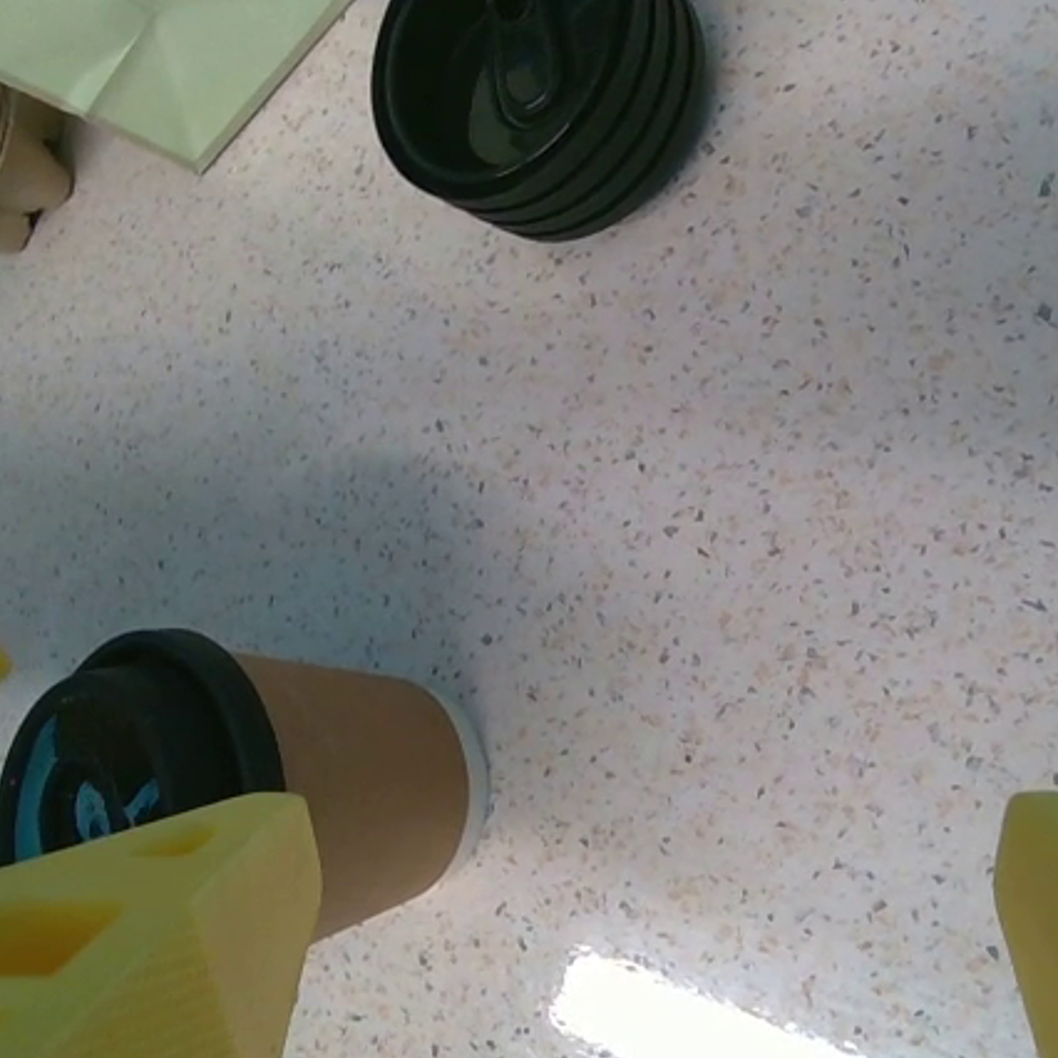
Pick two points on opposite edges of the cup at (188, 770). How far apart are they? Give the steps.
Physical size ≈ 12.3 cm
Edges: (18, 732), (478, 835)
Size in pixels = √((478 − 18)² + (835 − 732)²) = 471 px
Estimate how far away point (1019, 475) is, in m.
0.22
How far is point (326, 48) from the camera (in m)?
0.40
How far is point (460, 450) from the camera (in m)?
0.32
